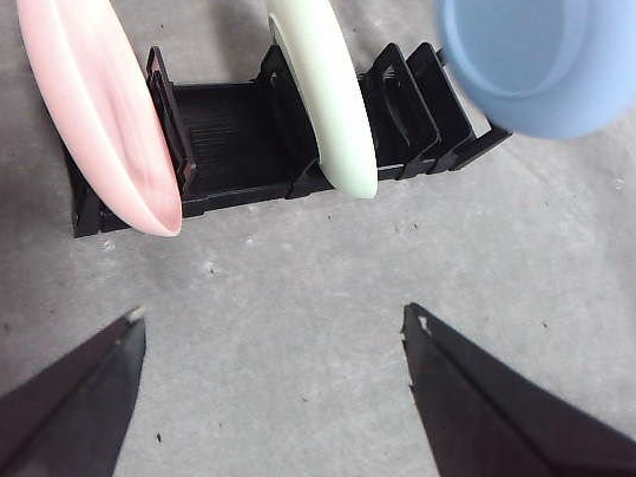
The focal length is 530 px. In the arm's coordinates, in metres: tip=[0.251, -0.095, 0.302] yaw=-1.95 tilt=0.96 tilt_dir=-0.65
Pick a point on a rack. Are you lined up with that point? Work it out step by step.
Rack: pixel (244, 136)
Spot straight below the gripper: (123, 458)
Offset right in the picture ≈ 0.067 m
Offset up in the picture ≈ 0.264 m
Picture right, in the arm's axes = (cos(yaw), sin(yaw)) = (cos(-1.95), sin(-1.95)) = (-0.370, -0.929)
Picture up, in the arm's axes = (-sin(yaw), cos(yaw)) = (0.929, -0.370)
Move = offset right × picture right + offset up × picture up = 0.067 × (-0.370, -0.929) + 0.264 × (0.929, -0.370) = (0.220, -0.160) m
New position = tip + move = (0.251, -0.095) + (0.220, -0.160) = (0.471, -0.255) m
Distance to move = √(0.220² + (-0.160)²) = 0.272 m
Lined up (within 0.02 m)? 0.272 ≥ 0.02, so no
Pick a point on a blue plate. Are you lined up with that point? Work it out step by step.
Blue plate: pixel (538, 23)
Spot straight below the gripper: (123, 458)
Offset right in the picture ≈ 0.214 m
Offset up in the picture ≈ 0.253 m
Picture right, in the arm's axes = (cos(yaw), sin(yaw)) = (cos(-1.95), sin(-1.95)) = (-0.370, -0.929)
Picture up, in the arm's axes = (-sin(yaw), cos(yaw)) = (0.929, -0.370)
Move = offset right × picture right + offset up × picture up = 0.214 × (-0.370, -0.929) + 0.253 × (0.929, -0.370) = (0.156, -0.292) m
New position = tip + move = (0.251, -0.095) + (0.156, -0.292) = (0.407, -0.387) m
Distance to move = √(0.156² + (-0.292)²) = 0.331 m
Lined up (within 0.02 m)? 0.331 ≥ 0.02, so no
